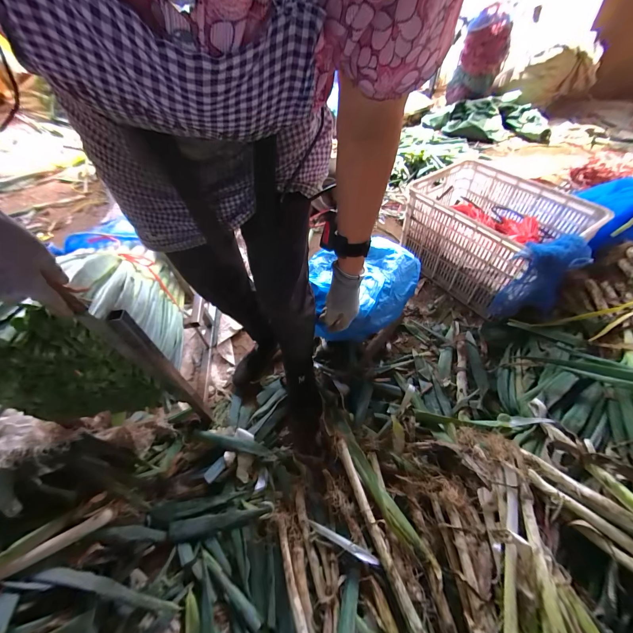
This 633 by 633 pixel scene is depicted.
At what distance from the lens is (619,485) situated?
21.16 inches

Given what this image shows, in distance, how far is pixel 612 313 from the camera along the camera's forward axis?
759 millimetres

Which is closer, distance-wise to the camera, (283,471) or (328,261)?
(283,471)

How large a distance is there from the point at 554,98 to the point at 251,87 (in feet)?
8.824

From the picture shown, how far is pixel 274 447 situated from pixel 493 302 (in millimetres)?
806

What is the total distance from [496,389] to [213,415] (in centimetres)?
83.0

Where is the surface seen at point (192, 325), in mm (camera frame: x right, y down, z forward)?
(-365, 26, 826)

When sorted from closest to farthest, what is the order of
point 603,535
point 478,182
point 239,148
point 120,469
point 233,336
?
point 239,148, point 603,535, point 120,469, point 233,336, point 478,182

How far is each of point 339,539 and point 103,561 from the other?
20.33 inches

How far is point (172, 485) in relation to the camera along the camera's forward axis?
71.8cm

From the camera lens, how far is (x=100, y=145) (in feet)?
1.249

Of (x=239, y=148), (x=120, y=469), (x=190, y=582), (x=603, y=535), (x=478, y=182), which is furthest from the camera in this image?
(x=478, y=182)

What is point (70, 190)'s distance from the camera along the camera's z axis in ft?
5.370

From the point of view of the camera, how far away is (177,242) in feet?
1.620

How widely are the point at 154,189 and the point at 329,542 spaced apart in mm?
767

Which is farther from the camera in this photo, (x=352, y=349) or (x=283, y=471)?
(x=352, y=349)

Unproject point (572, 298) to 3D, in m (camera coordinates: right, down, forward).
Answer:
(0.788, -0.054, 0.860)

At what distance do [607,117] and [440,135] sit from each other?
3.828ft

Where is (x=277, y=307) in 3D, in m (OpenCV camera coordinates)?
(-0.077, -0.019, 0.560)

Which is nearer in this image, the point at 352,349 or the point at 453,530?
the point at 453,530

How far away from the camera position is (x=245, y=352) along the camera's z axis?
980 millimetres

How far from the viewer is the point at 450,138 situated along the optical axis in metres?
1.715

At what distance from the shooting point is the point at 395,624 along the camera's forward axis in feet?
1.704
